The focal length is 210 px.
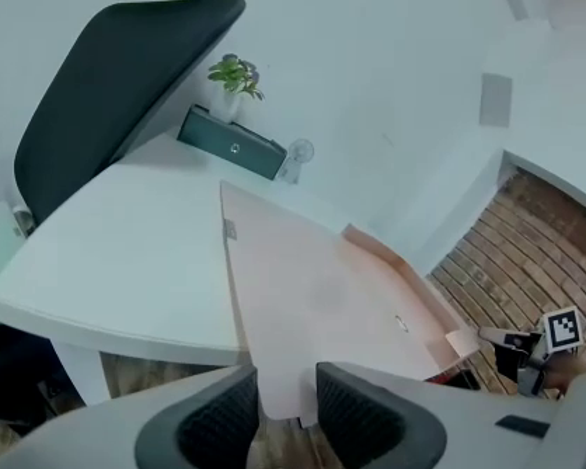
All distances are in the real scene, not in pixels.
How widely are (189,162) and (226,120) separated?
17.0 centimetres

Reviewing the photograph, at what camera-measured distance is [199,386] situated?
0.228 feet

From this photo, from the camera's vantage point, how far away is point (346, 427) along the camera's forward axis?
0.07 meters

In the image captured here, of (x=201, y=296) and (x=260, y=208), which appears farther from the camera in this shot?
(x=260, y=208)

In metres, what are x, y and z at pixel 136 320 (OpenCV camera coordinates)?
(-0.088, 0.046, 0.095)

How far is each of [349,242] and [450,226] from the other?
0.67m

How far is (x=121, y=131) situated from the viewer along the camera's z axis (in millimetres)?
182

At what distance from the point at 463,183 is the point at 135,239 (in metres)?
1.06

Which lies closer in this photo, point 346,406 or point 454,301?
point 346,406

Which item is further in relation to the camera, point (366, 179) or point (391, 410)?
point (366, 179)

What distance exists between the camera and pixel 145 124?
20.2 centimetres

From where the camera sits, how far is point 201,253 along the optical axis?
173mm

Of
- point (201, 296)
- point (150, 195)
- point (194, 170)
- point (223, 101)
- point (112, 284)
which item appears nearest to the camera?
point (112, 284)

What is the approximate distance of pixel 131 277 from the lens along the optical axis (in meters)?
0.11

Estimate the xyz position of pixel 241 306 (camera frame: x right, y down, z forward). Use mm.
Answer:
(-36, 50, 140)

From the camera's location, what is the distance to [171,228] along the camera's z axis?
0.583 ft

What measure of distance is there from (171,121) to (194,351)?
57.5 centimetres

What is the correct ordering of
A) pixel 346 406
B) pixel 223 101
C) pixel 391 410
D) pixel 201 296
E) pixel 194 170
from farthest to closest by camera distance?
1. pixel 223 101
2. pixel 194 170
3. pixel 201 296
4. pixel 346 406
5. pixel 391 410

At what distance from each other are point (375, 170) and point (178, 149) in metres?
0.66

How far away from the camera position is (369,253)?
469 millimetres

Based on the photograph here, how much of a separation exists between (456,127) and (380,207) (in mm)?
482

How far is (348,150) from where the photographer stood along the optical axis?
691 mm

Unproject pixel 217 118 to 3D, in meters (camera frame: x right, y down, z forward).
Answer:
(-0.162, -0.261, 0.433)
